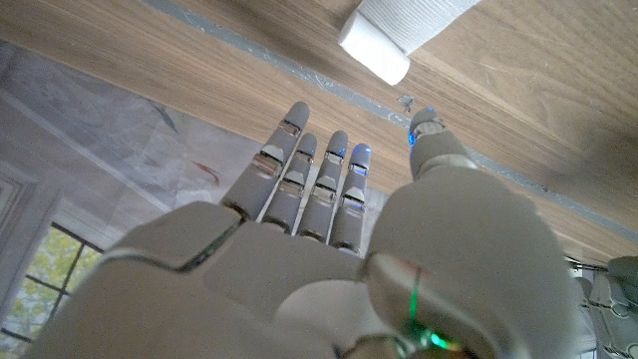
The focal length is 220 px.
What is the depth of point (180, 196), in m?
0.400
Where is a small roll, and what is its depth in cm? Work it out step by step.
Location: (376, 48)
Endpoints: (345, 26), (403, 76)
Apparent size = sqrt((403 - 345)**2 + (76 - 26)**2) = 77 px
Actual size ~ 5.4 cm
Distance = focal length * actual size / apparent size = 220 * 5.4 / 77 = 15.4 cm
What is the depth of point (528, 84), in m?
0.169
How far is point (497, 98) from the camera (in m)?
0.189
